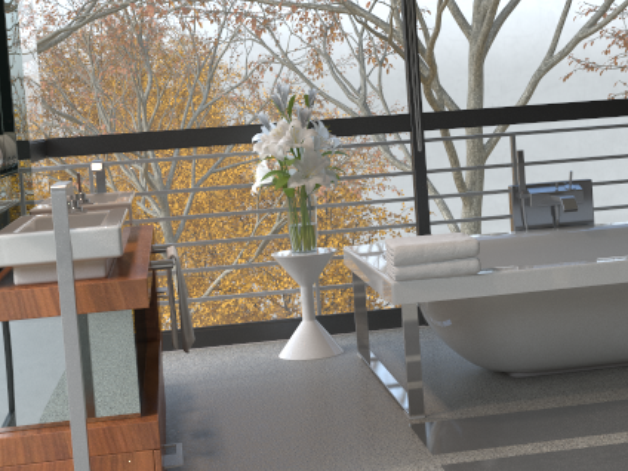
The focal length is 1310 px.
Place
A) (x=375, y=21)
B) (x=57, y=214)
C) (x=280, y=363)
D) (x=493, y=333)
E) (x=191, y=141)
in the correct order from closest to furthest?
(x=57, y=214) → (x=493, y=333) → (x=280, y=363) → (x=191, y=141) → (x=375, y=21)

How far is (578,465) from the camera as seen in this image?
4.00 m

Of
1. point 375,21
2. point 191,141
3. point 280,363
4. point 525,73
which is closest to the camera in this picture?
point 280,363

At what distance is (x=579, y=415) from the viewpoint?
15.1 feet

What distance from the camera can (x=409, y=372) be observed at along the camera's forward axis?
4.75 metres

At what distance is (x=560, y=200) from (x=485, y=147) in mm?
14576

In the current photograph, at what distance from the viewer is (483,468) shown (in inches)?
160

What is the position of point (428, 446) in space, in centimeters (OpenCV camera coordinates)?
(38, 70, 438)

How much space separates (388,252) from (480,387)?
71cm

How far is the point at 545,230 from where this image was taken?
6038 mm

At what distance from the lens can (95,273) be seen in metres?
3.77

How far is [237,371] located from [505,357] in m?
1.33

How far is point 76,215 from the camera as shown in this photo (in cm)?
434

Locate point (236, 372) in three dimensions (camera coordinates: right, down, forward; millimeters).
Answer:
(-339, 605, 5897)

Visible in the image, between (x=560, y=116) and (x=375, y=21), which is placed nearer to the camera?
(x=560, y=116)

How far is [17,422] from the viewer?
3.76 m

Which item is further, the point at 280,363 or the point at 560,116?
the point at 560,116

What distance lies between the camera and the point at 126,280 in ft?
12.1

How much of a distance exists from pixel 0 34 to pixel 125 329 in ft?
5.02

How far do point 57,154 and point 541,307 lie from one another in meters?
2.61

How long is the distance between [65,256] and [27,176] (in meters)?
1.83

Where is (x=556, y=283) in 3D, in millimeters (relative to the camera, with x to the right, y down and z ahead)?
(888, 178, 4774)
